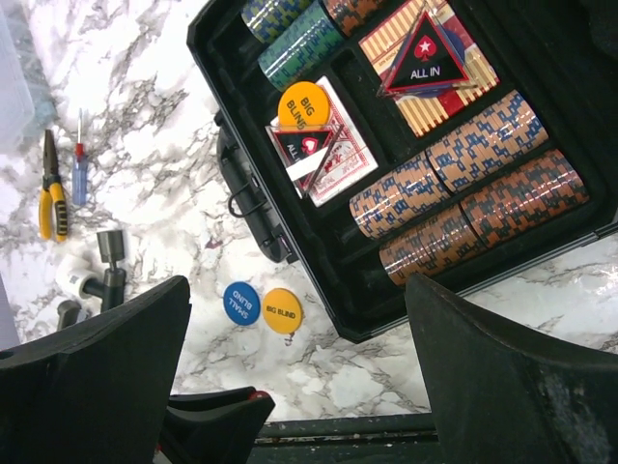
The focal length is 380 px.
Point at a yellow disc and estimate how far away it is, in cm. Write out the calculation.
Position in the image: (282, 311)
Edges: (281, 288), (281, 333)
Size in pixels = 333 - 288 = 45 px
Real size ≈ 4.7 cm
Depth = focal length * real size / size in pixels = 380 * 4.7 / 45 = 39.7 cm
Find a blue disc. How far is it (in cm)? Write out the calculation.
Position in the image: (241, 300)
Edges: (239, 281), (244, 324)
Size in pixels = sqrt((244 - 239)^2 + (324 - 281)^2) = 43 px
Real size ≈ 4.8 cm
Depth = focal length * real size / size in pixels = 380 * 4.8 / 43 = 42.4 cm
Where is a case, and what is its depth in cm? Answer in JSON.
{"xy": [539, 48], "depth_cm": 21.5}
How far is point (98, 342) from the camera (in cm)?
8.5
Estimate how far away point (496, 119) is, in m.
0.24
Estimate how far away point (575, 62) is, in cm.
20.3
